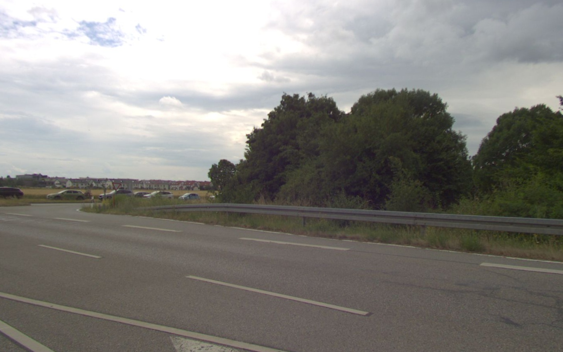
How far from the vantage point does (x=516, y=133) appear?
31875mm

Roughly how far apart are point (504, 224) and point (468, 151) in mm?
22301

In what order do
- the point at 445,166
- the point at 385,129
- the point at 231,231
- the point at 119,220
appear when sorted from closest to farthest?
1. the point at 231,231
2. the point at 119,220
3. the point at 385,129
4. the point at 445,166

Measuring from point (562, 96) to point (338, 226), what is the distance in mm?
12526

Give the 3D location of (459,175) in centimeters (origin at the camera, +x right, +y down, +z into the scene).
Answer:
(990, -4, 2385)

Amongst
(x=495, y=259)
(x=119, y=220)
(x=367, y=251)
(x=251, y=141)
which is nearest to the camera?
(x=495, y=259)

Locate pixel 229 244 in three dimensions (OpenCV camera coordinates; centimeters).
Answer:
(-131, 167, 1039)

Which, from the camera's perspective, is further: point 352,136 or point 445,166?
point 445,166

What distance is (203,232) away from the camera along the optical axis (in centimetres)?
1315

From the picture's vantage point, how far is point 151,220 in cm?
1833

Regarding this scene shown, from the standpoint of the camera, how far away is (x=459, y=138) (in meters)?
31.2

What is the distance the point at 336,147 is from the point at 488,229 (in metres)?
9.31

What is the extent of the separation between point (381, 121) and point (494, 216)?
27.0 ft

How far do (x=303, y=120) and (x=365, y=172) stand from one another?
1576cm

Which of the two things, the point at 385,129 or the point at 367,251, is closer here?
the point at 367,251

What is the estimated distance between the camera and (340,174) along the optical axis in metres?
19.9

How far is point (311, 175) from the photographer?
1912 centimetres

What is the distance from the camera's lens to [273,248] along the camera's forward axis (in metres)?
9.67

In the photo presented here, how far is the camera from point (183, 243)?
10.8 m

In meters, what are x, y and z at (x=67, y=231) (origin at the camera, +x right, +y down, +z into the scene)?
(-7.19, 1.81, 13.57)

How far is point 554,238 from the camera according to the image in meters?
9.87

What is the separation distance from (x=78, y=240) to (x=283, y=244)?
19.0ft
